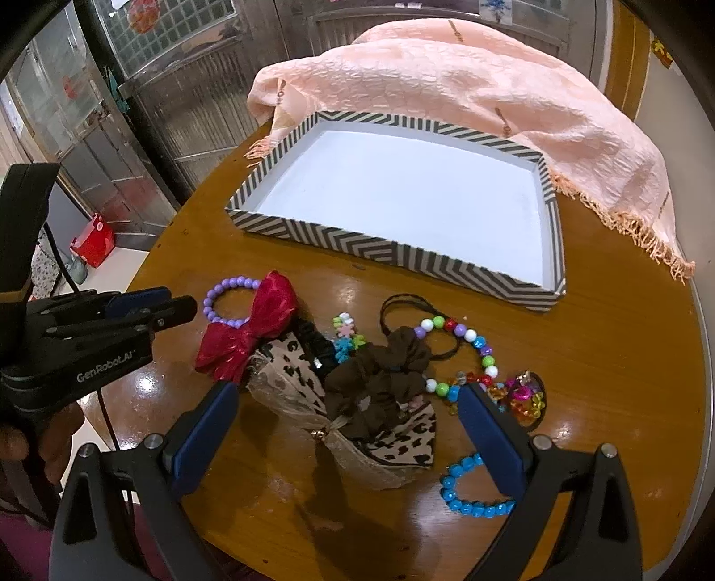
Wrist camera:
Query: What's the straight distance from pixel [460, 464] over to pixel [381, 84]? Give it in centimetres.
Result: 45.7 centimetres
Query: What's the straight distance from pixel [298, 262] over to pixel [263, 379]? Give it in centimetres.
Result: 12.5 centimetres
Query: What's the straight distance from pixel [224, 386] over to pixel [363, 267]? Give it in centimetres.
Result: 17.2 centimetres
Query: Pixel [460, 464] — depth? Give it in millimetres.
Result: Maybe 152 millimetres.
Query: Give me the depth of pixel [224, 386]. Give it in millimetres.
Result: I'd estimate 97 millimetres.
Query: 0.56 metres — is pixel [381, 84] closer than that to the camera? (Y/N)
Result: Y
